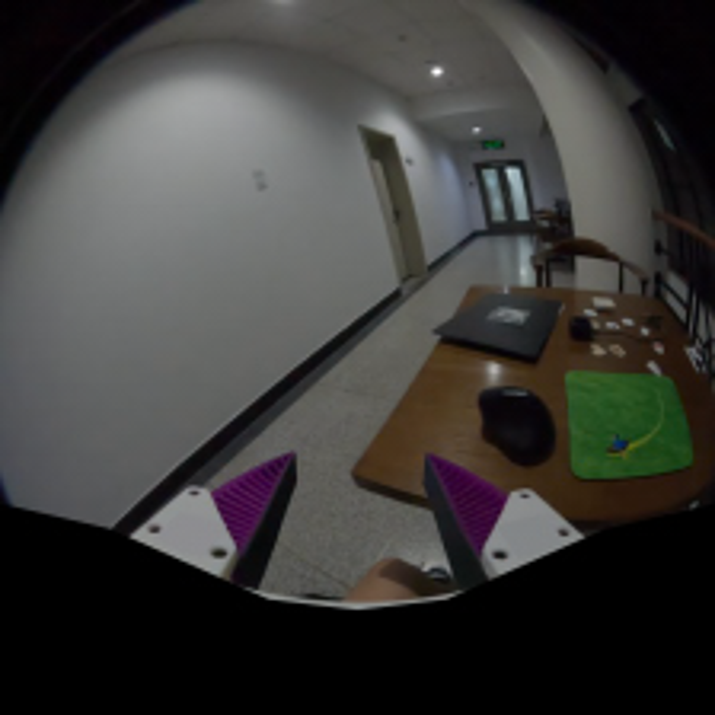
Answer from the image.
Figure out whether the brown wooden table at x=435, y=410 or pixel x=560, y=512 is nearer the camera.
Going with pixel x=560, y=512.

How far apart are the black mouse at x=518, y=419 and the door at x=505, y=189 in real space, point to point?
About 268.9 in, straight-line.

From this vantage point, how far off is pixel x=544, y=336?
About 17.6 in from the camera.

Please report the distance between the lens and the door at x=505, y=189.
191.7 in, roughly.

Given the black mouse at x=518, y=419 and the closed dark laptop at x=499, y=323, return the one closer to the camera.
The black mouse, I think.

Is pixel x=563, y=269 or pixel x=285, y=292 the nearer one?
Pixel x=285, y=292 is nearer.

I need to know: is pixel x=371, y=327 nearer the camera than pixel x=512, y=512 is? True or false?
false

